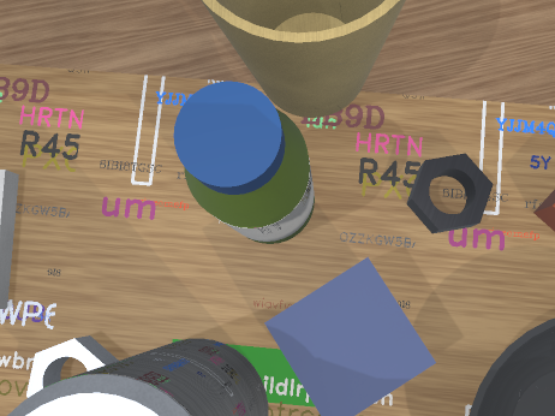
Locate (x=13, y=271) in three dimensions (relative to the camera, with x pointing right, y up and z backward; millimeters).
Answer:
(-126, -30, -283)

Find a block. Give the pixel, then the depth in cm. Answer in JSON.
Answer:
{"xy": [350, 344], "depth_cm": 21.7}

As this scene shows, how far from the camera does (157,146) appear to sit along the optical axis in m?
0.285

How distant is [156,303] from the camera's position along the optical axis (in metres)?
0.274

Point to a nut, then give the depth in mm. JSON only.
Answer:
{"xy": [465, 178], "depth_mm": 259}

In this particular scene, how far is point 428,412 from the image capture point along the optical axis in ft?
0.840

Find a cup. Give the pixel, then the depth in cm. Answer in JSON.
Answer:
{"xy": [304, 0], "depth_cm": 27.4}

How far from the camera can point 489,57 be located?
277 mm

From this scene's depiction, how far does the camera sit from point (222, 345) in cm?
25.7

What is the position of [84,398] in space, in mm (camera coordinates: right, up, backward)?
(-49, -49, -149)

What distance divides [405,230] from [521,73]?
3.77 inches

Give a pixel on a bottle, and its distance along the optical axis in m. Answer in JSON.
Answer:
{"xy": [245, 161], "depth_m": 0.159}

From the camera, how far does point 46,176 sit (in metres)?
0.288

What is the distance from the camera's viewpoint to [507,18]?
0.279 metres

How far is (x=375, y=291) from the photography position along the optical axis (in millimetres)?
219

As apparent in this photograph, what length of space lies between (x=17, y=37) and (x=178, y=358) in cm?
19.7

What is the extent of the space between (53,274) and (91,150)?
0.062 m
